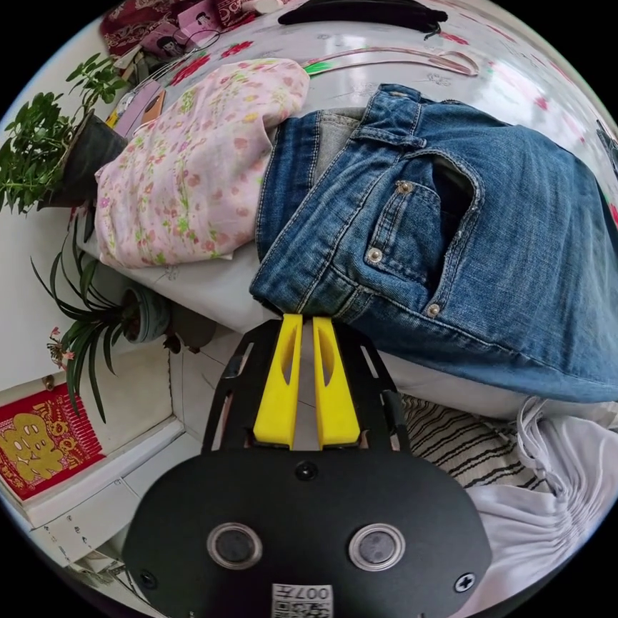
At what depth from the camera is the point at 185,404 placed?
67.12 inches

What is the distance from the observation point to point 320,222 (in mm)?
159

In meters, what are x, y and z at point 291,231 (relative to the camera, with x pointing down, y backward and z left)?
(-0.066, -0.165, 0.015)

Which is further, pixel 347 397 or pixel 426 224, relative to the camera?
pixel 426 224

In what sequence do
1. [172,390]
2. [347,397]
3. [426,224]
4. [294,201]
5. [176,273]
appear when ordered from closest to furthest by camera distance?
[347,397], [426,224], [294,201], [176,273], [172,390]

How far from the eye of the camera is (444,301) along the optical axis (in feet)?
0.452

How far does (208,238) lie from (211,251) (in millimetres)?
16

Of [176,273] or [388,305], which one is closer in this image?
[388,305]

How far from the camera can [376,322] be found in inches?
6.16

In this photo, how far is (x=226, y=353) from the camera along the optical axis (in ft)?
4.433

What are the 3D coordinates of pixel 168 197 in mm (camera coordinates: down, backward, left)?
(-137, -188, 171)

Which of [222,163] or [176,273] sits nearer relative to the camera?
[222,163]

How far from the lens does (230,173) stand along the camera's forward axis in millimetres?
165

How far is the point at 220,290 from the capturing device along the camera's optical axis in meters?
0.256

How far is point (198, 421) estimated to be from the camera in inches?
65.48

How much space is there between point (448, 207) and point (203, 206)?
0.769 feet

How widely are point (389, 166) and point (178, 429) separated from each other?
270.4 cm

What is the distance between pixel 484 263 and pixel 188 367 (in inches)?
77.39

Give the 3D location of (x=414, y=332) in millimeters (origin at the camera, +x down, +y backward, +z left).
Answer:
(19, -150, -86)

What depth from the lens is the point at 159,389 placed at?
1665mm

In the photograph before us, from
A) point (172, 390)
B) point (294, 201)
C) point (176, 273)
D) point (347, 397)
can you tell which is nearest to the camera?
point (347, 397)

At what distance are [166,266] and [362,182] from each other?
0.313 metres

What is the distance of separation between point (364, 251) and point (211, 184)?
0.169 metres
